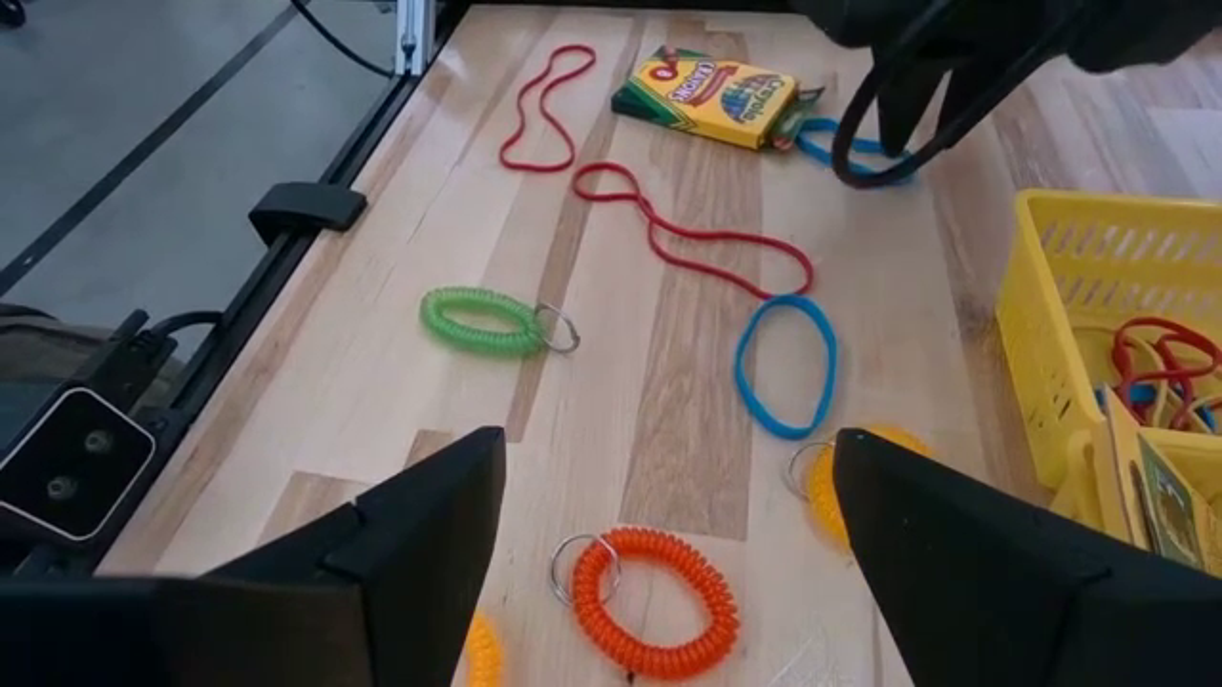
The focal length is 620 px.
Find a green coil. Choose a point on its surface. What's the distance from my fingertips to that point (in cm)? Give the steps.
Where the fingertips would meet: pixel (671, 451), depth ≈ 10.9 cm
Green coil: pixel (516, 344), depth ≈ 27.4 cm
Ahead = object depth - fingertip depth = 27.4 - 10.9 = 16.5 cm
Right of the fingertips ≈ -5.2 cm
Down from the fingertips ≈ -1.9 cm
Total distance = √(ahead² + right² + down²) = √(16.5² + (-5.2)² + (-1.9)²) = 17.4 cm
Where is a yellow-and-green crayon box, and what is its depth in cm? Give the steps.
Position in the image: (718, 98)
Edge pixels: (633, 76), (779, 114)
Apparent size = √((779 - 633)² + (114 - 76)²) = 151 px
Actual size ≈ 9.5 cm
Depth = focal length × actual size / apparent size = 620 × 9.5 / 151 = 39.0 cm
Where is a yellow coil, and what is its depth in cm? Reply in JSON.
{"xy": [816, 489], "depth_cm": 22.6}
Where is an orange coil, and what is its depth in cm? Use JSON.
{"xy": [663, 550], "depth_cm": 21.4}
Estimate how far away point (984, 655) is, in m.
0.07
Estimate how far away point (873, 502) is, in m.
0.09
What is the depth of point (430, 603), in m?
0.07
